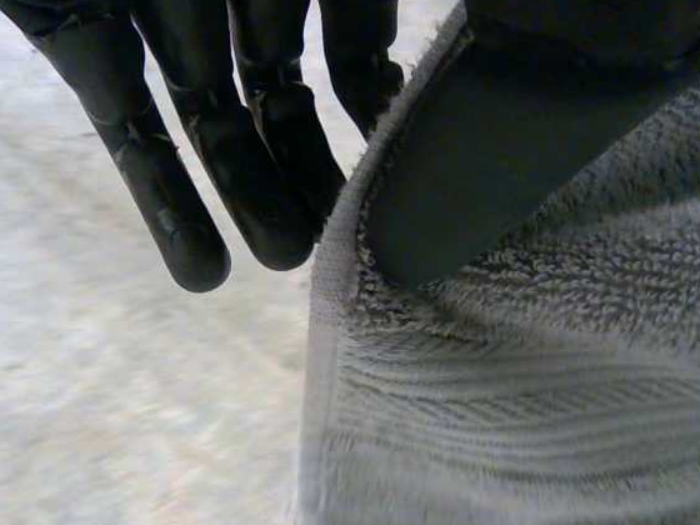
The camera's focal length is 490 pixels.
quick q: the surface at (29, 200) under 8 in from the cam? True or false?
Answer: false
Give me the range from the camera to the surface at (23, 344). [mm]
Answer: about 424 mm
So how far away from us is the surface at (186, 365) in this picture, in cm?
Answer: about 47.8 cm
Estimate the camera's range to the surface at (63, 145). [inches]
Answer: about 19.1 in
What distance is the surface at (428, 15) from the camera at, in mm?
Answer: about 754 mm
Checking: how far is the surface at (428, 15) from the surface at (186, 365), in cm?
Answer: about 61.8 cm
